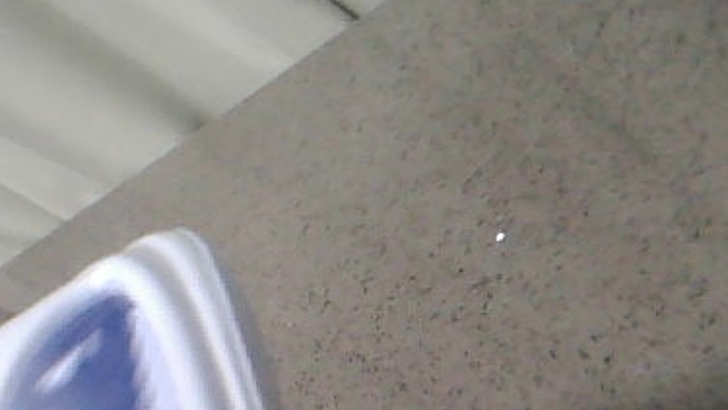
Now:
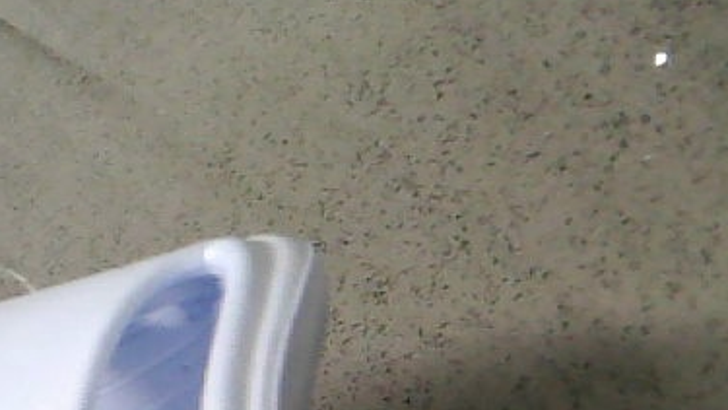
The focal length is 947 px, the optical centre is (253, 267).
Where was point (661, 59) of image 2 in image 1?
[499, 237]
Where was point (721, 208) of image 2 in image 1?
[554, 323]
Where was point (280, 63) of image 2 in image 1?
[247, 291]
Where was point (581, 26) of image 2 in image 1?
[447, 226]
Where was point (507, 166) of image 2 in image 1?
[420, 327]
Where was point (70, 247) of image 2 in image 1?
out of view
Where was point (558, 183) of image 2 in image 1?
[454, 331]
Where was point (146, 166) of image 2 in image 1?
hidden
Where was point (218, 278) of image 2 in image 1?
moved
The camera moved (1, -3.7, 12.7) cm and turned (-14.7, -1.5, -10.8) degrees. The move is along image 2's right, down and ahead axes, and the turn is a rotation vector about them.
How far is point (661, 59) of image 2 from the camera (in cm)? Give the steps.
In image 1: (499, 237)
Lens distortion: small
With the camera's turn undone = (499, 237) rotated by (14.7, 1.5, 10.8) degrees = (560, 39)
Parallax in x = 560 − 661 = -101 px
Pixels from centre = 560 − 253 = 307 px
Depth = (focal length × move right − pixels from centre × move ahead) / parallax = (947 × 1 − 307 × 12.7) / (-101) = (947 − 3898.9) / (-101) = -2951.9 / (-101) = 29.2 cm
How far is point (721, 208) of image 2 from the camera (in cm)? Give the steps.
In image 1: (554, 323)
Lens distortion: small
With the camera's turn undone = (554, 323) rotated by (14.7, 1.5, 10.8) degrees = (592, 138)
Parallax in x = 592 − 721 = -129 px
Pixels from centre = 592 − 253 = 339 px
Depth = (focal length × move right − pixels from centre × move ahead) / parallax = (947 × 1 − 339 × 12.7) / (-129) = (947 − 4305.3) / (-129) = -3358.3 / (-129) = 26.0 cm
